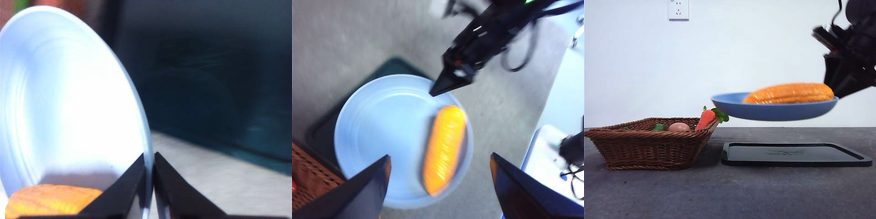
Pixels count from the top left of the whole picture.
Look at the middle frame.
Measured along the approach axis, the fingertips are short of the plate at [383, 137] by 8.2 inches.
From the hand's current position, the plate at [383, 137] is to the left.
